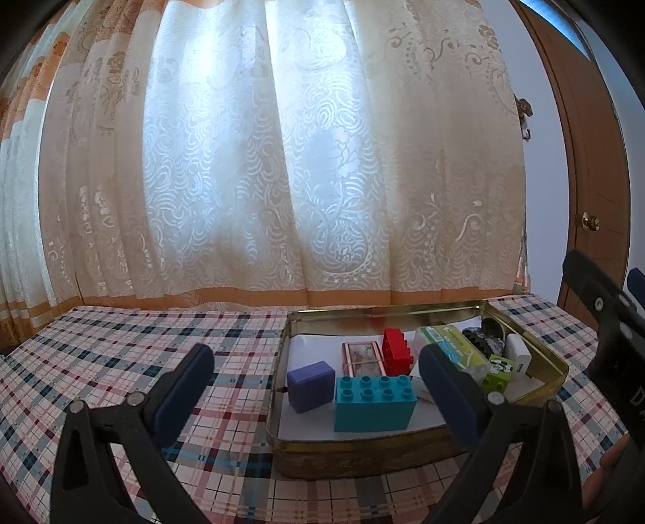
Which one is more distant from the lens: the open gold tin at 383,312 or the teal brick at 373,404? the open gold tin
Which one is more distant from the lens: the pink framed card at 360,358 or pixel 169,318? pixel 169,318
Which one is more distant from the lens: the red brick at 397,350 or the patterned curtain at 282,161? the patterned curtain
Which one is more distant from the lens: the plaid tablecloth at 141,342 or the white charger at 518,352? the plaid tablecloth
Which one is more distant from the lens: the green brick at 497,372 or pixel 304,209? pixel 304,209
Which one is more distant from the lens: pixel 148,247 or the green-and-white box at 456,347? pixel 148,247
